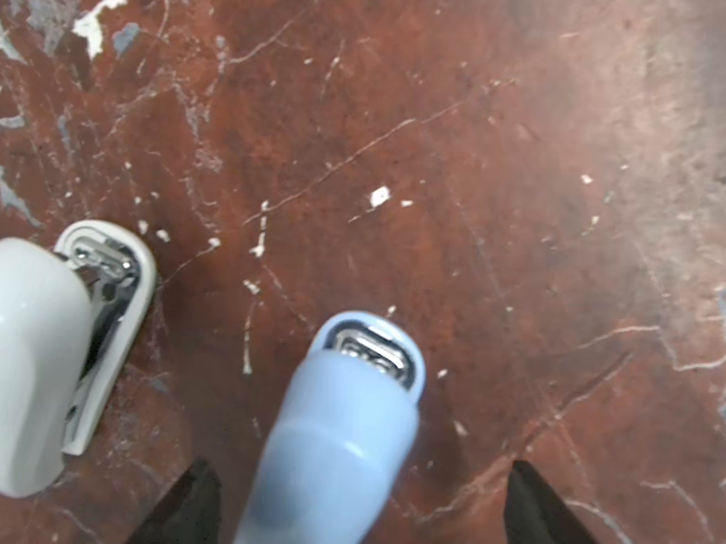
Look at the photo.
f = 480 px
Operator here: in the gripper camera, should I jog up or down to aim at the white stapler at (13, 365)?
Up

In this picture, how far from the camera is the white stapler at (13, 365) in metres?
Around 0.096 metres

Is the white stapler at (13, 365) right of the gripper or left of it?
Left

